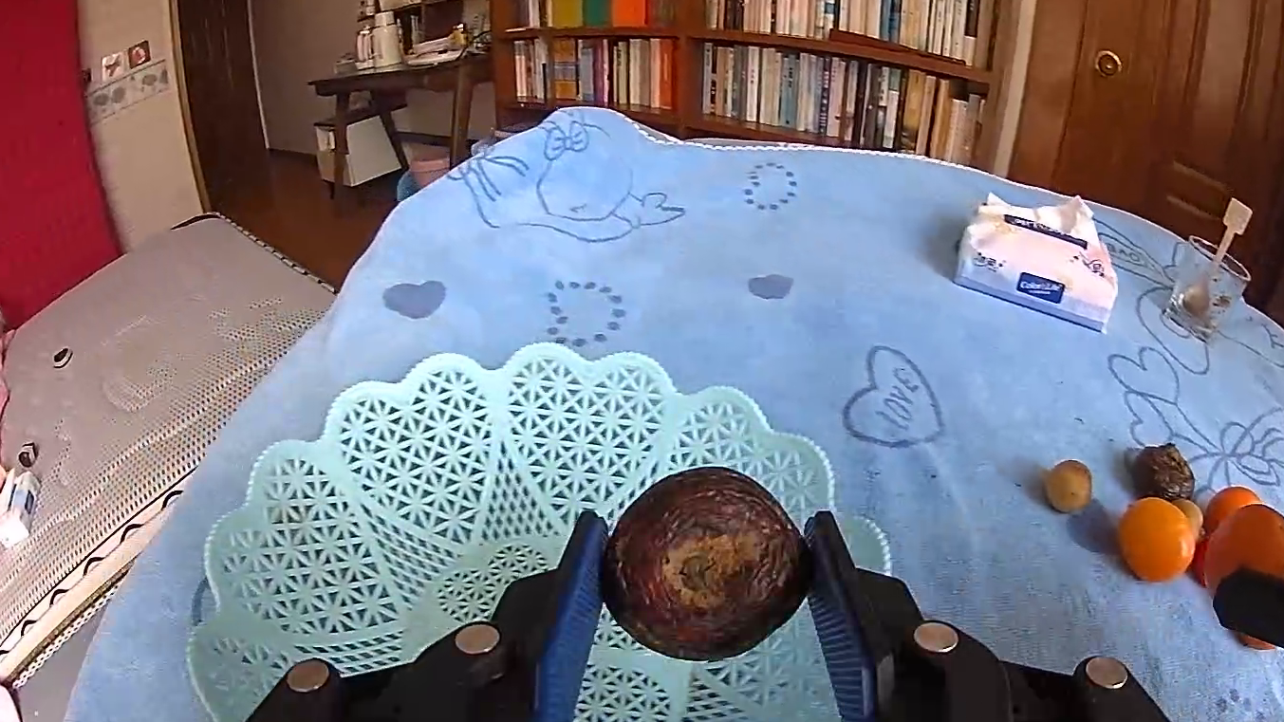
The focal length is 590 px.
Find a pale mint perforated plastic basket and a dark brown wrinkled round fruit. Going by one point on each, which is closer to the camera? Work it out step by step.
Pale mint perforated plastic basket: pixel (405, 483), depth ≈ 20.9 cm
Dark brown wrinkled round fruit: pixel (709, 564), depth ≈ 10.6 cm
Compare the depths: 10.6 < 20.9
Closer to the camera: dark brown wrinkled round fruit
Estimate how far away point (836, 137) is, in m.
1.36
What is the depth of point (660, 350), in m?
0.33
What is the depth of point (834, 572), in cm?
9.8
